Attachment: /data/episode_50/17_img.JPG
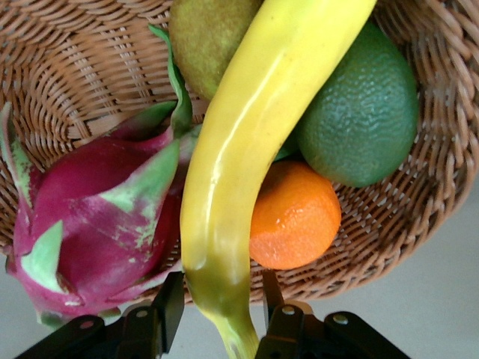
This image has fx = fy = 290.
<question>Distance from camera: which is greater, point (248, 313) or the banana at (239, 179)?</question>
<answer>point (248, 313)</answer>
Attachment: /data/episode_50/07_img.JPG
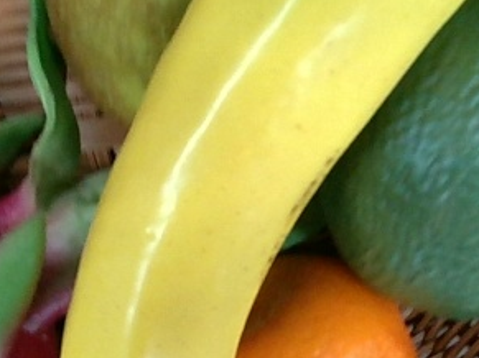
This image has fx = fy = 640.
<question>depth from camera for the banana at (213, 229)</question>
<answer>10.6 centimetres</answer>
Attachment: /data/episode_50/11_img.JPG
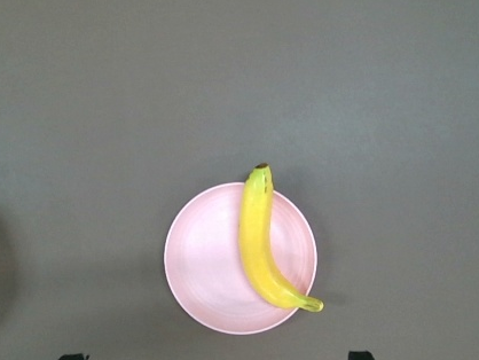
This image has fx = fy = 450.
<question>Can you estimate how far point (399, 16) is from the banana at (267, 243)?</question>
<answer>34.4 centimetres</answer>
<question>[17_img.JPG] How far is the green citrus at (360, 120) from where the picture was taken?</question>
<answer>13.1 centimetres</answer>
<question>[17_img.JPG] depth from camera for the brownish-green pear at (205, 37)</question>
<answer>13.8 centimetres</answer>
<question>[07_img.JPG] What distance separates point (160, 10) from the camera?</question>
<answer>14.1 centimetres</answer>
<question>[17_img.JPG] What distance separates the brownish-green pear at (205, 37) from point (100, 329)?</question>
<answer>13.2 centimetres</answer>
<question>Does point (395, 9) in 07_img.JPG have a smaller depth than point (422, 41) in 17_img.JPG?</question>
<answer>yes</answer>
